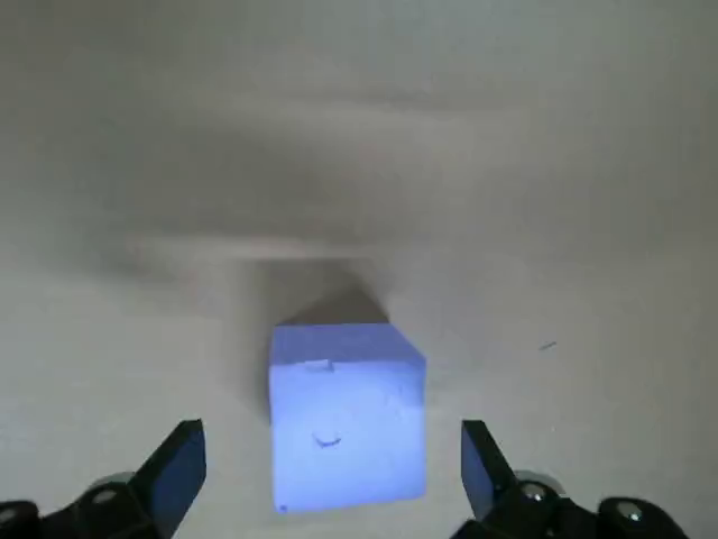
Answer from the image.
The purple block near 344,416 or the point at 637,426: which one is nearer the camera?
The purple block near 344,416.
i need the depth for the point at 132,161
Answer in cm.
19.7 centimeters.
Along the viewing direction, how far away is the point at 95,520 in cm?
8.7 centimeters.
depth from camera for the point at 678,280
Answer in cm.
24.7 centimeters.
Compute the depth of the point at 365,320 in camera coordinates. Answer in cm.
22.3 centimeters.
